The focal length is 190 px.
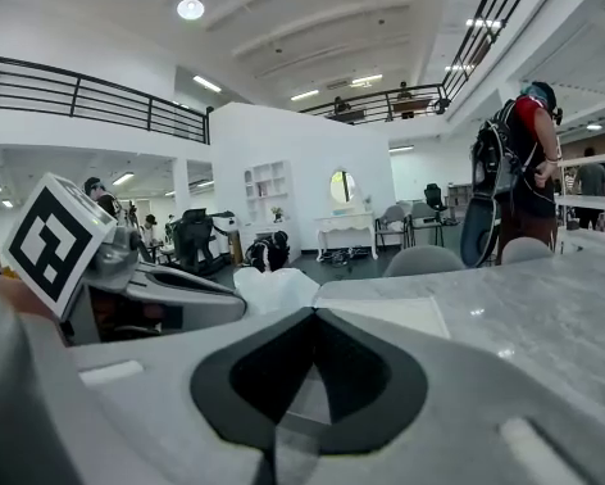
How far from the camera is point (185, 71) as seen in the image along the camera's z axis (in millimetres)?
3950

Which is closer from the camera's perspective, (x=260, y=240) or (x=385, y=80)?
(x=260, y=240)

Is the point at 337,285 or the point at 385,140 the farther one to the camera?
the point at 385,140

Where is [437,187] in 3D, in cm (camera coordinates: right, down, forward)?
(387.8, -148.3, 462.8)

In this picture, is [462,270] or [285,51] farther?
[285,51]

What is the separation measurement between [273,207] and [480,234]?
3322mm

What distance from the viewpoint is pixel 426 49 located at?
2.97 meters

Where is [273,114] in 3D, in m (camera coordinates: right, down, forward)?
(-0.618, -2.495, 3.323)

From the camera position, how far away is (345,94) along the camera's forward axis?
6053 mm

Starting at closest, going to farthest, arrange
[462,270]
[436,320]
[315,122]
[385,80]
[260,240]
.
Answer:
[436,320]
[462,270]
[260,240]
[315,122]
[385,80]

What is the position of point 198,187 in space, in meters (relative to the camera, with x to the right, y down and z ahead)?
(-3.813, -1.874, 6.444)

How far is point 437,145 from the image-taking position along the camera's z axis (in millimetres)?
4326

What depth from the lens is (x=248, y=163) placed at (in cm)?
378.0

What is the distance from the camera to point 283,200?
3610mm

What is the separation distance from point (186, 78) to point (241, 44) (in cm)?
199.7

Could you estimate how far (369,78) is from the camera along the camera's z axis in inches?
211.22

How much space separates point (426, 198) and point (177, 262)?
5909 millimetres

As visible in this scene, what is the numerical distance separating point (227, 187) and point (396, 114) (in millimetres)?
4783

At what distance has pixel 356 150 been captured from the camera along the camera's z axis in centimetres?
299.1

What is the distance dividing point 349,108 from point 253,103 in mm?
3577

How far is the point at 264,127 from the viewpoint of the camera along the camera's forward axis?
346.4 cm

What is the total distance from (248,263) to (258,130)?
2.68 metres

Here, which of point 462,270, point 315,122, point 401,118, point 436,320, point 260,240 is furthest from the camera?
point 401,118
